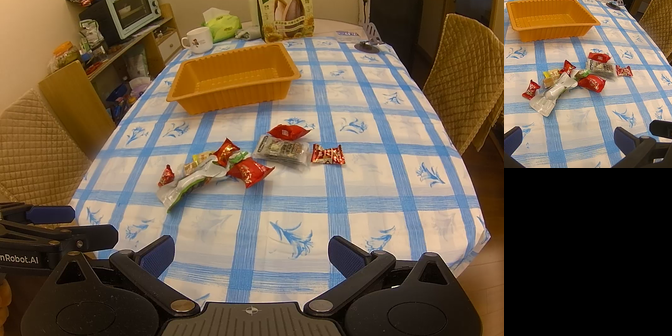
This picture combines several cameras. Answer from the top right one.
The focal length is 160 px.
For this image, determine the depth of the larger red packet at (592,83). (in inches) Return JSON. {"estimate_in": 14.1}
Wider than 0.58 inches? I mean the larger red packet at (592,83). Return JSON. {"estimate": true}
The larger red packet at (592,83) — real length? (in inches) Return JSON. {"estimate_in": 2.2}
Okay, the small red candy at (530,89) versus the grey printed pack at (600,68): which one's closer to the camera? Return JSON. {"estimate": "small red candy"}
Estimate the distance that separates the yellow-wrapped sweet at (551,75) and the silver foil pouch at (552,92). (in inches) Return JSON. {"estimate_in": 2.4}
